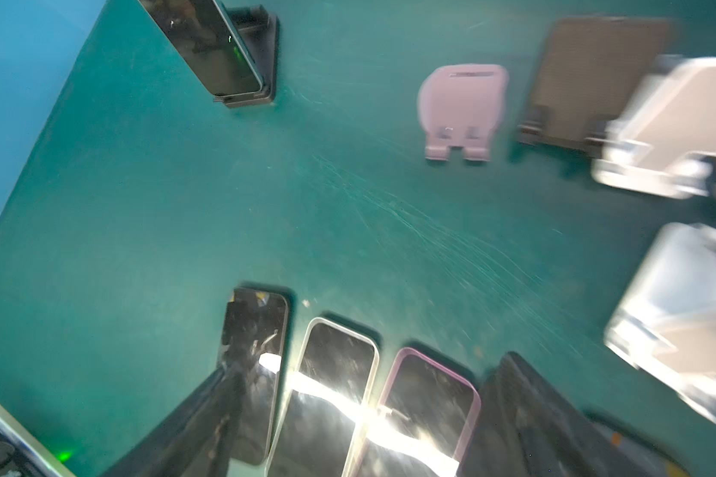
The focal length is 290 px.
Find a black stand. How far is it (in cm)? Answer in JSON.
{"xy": [255, 24], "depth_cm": 36.5}
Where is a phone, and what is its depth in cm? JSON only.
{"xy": [330, 383], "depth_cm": 27.4}
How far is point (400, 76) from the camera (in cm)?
32.2
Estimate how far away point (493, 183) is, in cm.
27.8
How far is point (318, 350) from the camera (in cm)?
28.1
